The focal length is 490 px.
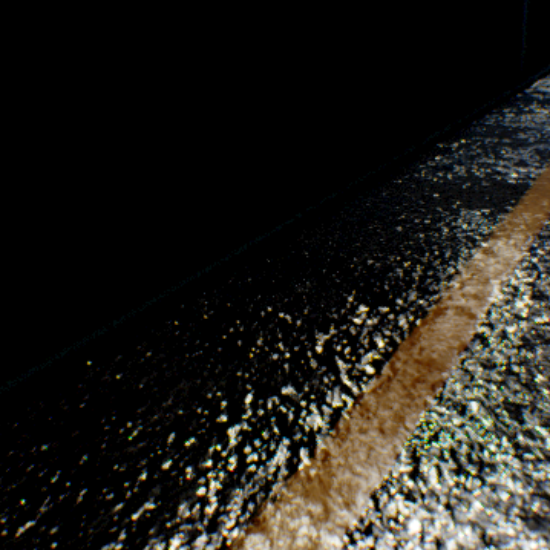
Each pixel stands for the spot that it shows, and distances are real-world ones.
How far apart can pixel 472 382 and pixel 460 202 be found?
3.69ft

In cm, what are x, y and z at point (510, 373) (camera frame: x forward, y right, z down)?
(108, 51, 21)

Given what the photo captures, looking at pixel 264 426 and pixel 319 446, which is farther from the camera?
pixel 264 426

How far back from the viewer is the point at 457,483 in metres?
0.87

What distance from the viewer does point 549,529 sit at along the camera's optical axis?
777 millimetres

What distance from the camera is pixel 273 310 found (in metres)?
1.43

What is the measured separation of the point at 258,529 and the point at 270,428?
0.22 meters

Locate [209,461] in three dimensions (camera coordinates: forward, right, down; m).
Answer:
(0.97, -0.12, 0.35)

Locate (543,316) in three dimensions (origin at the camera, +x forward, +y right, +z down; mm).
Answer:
(1248, 678, 99)

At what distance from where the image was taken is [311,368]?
1.18 meters

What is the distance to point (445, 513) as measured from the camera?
820 millimetres

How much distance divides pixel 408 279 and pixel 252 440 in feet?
2.41

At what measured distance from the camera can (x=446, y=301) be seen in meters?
1.36

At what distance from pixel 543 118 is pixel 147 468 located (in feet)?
11.0

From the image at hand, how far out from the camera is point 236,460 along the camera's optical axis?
967 mm

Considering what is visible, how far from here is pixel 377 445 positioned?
3.14 feet

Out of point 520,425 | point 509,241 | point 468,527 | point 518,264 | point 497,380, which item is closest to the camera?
point 468,527

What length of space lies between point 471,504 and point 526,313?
61 centimetres

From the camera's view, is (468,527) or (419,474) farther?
(419,474)

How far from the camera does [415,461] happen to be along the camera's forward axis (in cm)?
91

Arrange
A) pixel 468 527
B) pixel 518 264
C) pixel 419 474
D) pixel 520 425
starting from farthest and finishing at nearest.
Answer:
pixel 518 264, pixel 520 425, pixel 419 474, pixel 468 527

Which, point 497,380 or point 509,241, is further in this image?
point 509,241

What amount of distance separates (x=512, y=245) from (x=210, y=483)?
1.22m
